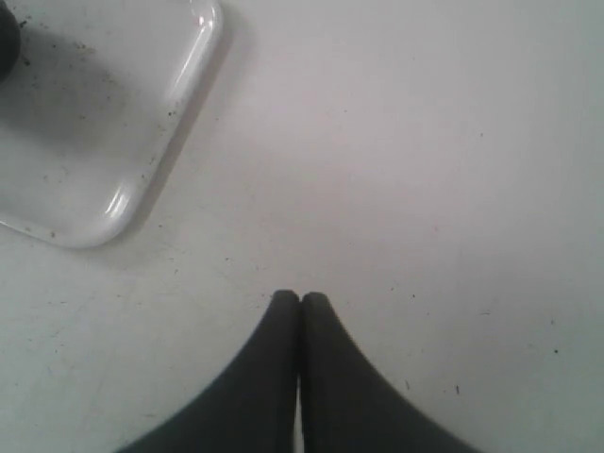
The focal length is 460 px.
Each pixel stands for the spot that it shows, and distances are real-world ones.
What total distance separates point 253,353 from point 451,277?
0.841 feet

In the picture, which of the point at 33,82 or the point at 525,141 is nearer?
the point at 33,82

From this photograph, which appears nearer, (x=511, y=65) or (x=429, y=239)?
(x=429, y=239)

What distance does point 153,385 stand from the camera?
0.27 m

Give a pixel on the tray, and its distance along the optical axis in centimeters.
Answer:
(113, 204), 28.5 centimeters

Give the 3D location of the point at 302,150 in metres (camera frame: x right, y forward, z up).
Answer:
(0.001, 0.316, 0.039)

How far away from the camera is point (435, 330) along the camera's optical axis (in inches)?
12.10

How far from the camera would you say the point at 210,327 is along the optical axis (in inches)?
11.16

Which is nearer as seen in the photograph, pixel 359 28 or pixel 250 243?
pixel 250 243

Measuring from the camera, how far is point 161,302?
28.1 cm

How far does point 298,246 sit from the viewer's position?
11.90 inches

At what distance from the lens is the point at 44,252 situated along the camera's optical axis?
276 mm

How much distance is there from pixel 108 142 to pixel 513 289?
0.29 m

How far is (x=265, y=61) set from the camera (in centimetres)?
32.4

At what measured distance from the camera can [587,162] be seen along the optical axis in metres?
0.35

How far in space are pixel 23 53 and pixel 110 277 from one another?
0.498 feet

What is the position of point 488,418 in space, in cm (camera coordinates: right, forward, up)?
(12.1, 30.2, -13.6)

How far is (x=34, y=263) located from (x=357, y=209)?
20.0cm
